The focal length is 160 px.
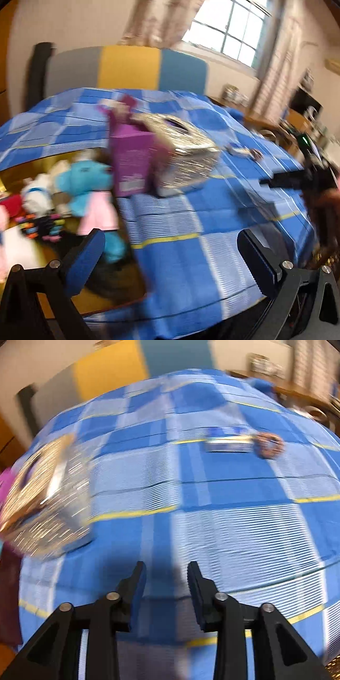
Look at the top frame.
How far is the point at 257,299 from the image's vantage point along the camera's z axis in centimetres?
16.8

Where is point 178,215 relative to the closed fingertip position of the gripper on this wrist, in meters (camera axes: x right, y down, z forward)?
(0.014, 0.032, 0.138)

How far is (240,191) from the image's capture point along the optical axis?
14.39 inches

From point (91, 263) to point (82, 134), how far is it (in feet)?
1.512

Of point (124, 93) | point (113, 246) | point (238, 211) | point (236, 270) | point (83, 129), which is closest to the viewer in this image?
point (113, 246)

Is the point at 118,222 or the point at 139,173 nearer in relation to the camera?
the point at 118,222

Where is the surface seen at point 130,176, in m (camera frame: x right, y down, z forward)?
(-0.064, 0.009, 0.258)

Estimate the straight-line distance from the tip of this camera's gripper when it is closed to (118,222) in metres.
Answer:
0.106

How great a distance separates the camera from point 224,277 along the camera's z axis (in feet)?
0.600

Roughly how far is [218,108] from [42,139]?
2.934ft

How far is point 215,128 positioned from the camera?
68.6cm

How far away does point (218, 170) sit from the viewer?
0.422 meters

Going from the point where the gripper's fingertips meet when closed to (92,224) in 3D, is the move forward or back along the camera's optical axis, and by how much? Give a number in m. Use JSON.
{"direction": "forward", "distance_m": 0.044}

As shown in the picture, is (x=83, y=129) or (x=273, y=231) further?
(x=83, y=129)

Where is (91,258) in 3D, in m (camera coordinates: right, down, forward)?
(-0.049, 0.054, 0.079)

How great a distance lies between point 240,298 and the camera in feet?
0.531

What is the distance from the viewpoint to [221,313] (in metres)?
0.146

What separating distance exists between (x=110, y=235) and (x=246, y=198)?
304mm

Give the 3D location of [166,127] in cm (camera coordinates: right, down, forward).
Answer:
(-0.6, -7.8, 29.0)

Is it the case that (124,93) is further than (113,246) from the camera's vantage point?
Yes

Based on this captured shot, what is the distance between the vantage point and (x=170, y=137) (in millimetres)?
264

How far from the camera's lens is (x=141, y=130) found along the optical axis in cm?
23.3

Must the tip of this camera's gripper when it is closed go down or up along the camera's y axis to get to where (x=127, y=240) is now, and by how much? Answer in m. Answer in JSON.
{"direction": "down", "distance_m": 0.040}

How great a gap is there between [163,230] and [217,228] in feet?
0.310

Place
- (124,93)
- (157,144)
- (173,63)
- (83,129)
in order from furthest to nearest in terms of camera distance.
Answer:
(173,63)
(124,93)
(83,129)
(157,144)

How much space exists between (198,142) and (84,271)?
258mm

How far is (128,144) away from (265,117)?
1819mm
